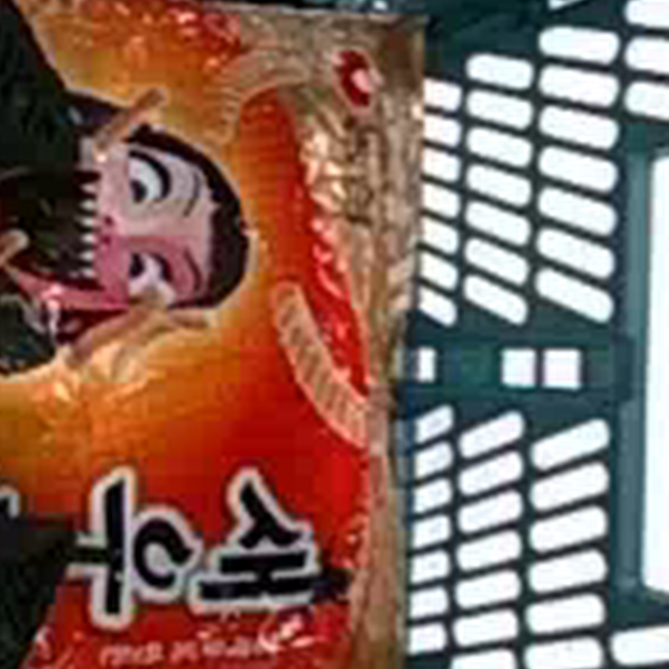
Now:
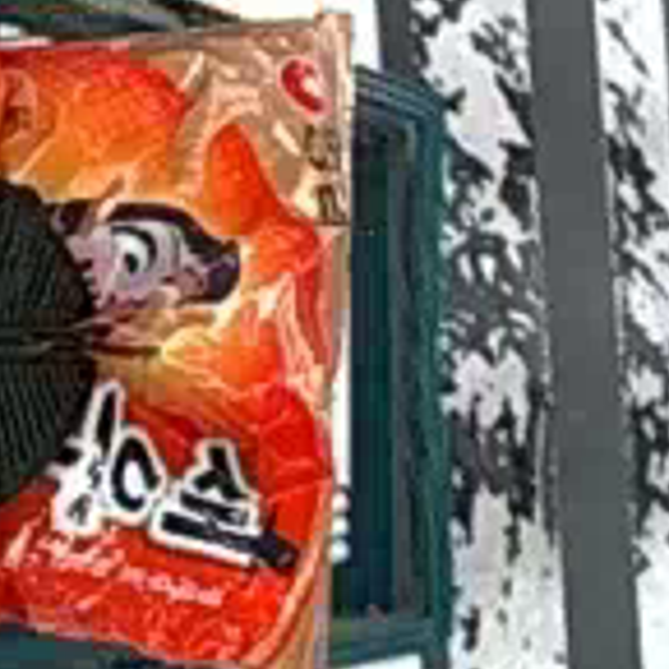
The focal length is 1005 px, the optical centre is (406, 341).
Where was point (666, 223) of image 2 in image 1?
out of view
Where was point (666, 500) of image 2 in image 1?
out of view
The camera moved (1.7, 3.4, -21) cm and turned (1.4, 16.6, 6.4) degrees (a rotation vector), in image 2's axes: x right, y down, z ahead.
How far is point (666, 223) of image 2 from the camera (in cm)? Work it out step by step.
Same point in image 1: out of view, so can't triangulate
Depth ≈ 266.4 cm
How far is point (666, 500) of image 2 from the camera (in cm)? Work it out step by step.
Same point in image 1: out of view, so can't triangulate
Depth ≈ 251.4 cm
